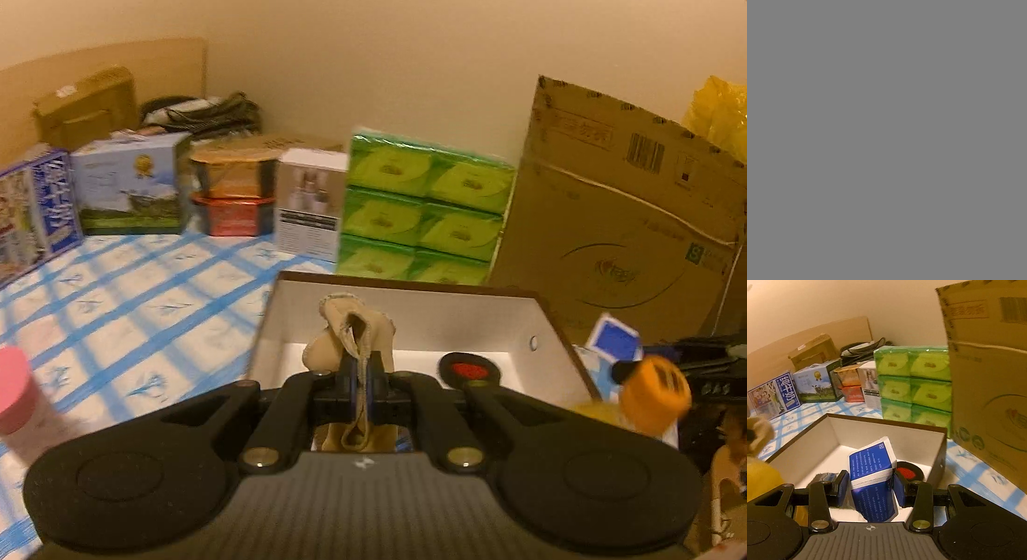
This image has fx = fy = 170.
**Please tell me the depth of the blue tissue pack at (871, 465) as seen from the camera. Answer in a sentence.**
The blue tissue pack at (871, 465) has a depth from the camera of 12.7 cm.

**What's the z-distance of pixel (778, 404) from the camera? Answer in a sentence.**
Pixel (778, 404) sits 87.8 cm from the camera.

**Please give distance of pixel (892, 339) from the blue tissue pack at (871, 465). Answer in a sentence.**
The real-world distance between pixel (892, 339) and the blue tissue pack at (871, 465) is approximately 158.4 cm.

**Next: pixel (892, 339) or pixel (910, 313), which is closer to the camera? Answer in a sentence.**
Weighing pixel (892, 339) against pixel (910, 313) for camera distance, the nearer is pixel (910, 313).

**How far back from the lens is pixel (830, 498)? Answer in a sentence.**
In this image, the depth of pixel (830, 498) is roughly 8.5 cm.

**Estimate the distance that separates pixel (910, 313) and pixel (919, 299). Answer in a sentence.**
The distance from pixel (910, 313) to pixel (919, 299) is 16.0 cm.

